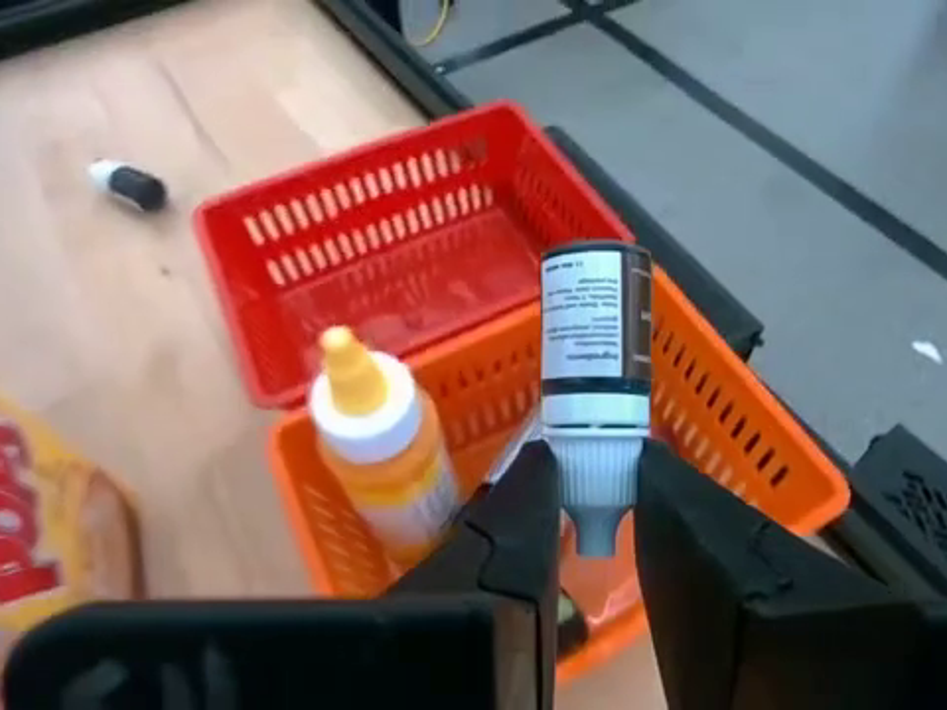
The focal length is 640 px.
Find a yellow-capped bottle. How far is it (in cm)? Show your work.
Pixel: (381, 450)
Edges: (333, 471), (433, 405)
Apparent size = √((433 - 333)² + (471 - 405)²) = 120 px
Physical size ≈ 3.2 cm
Distance = focal length · physical size / apparent size = 640 · 3.2 / 120 = 17.1 cm
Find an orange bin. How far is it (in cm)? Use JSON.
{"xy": [728, 426], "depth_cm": 22.4}
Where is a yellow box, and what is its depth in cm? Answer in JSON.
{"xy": [14, 515], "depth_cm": 17.4}
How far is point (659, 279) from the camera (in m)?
0.235
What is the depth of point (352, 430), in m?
0.159
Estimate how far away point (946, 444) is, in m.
1.149
